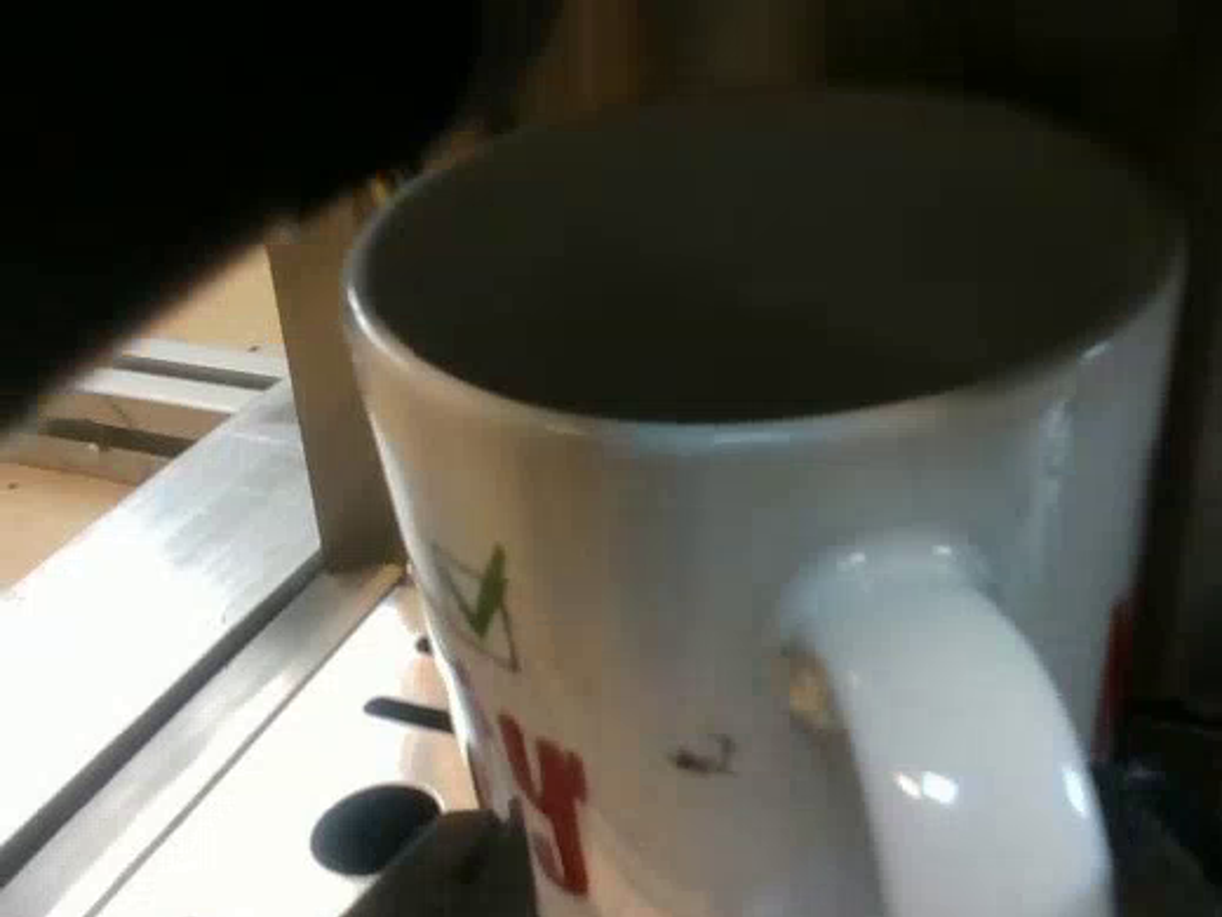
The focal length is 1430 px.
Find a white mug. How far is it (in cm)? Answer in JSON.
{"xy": [764, 393], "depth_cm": 19.7}
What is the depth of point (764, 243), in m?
0.186
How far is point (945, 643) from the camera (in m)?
0.111
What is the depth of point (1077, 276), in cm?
16.1
